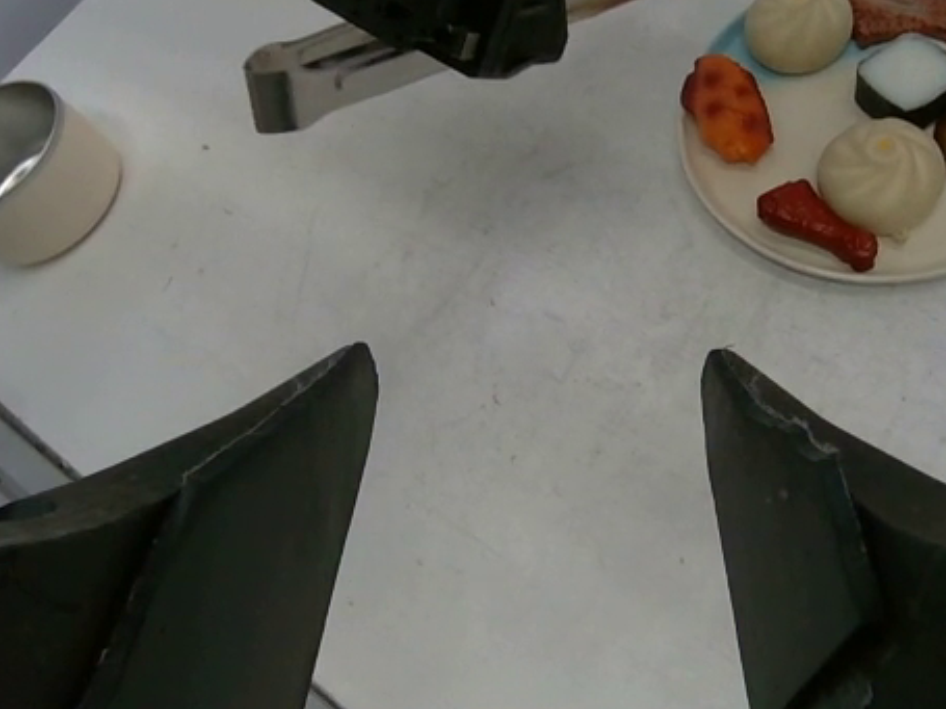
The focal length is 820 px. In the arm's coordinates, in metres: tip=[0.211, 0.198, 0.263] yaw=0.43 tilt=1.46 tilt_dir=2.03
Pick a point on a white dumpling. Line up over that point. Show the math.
White dumpling: pixel (799, 21)
Going straight down, the gripper lands at: (702, 613)
Offset right in the picture ≈ 0.082 m
Offset up in the picture ≈ 0.290 m
Picture right, in the arm's axes = (cos(yaw), sin(yaw)) = (cos(0.43), sin(0.43)) = (0.909, 0.417)
Picture up, in the arm's axes = (-sin(yaw), cos(yaw)) = (-0.417, 0.909)
Move = offset right × picture right + offset up × picture up = 0.082 × (0.909, 0.417) + 0.290 × (-0.417, 0.909) = (-0.046, 0.298) m
Goal = tip + move = (0.211, 0.198) + (-0.046, 0.298) = (0.165, 0.496) m
Distance to move = √((-0.046)² + 0.298²) = 0.302 m
Lined up to begin with (within 0.02 m)? 0.302 ≥ 0.02, so no
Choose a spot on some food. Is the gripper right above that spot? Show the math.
Food: pixel (720, 94)
Going straight down, the gripper lands at: (702, 613)
Offset right in the picture ≈ 0.035 m
Offset up in the picture ≈ 0.257 m
Picture right, in the arm's axes = (cos(yaw), sin(yaw)) = (cos(0.43), sin(0.43)) = (0.909, 0.417)
Picture up, in the arm's axes = (-sin(yaw), cos(yaw)) = (-0.417, 0.909)
Move = offset right × picture right + offset up × picture up = 0.035 × (0.909, 0.417) + 0.257 × (-0.417, 0.909) = (-0.075, 0.248) m
Goal = tip + move = (0.211, 0.198) + (-0.075, 0.248) = (0.136, 0.446) m
Distance to move = √((-0.075)² + 0.248²) = 0.259 m
Lined up (within 0.02 m)? 0.259 ≥ 0.02, so no
